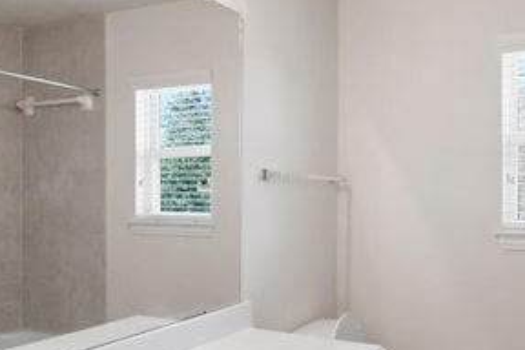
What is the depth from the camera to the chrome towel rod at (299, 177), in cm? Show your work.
Edge pixels: (260, 174), (345, 179)
True span parallel to the image plane ≈ 38.8 cm
Span in the image = sqrt((345 - 260)^2 + (179 - 174)^2) = 85 px
Focal length ≈ 550 px
Distance = focal length * true span / span in the image = 550 * 38.8 / 85 = 251.1 cm
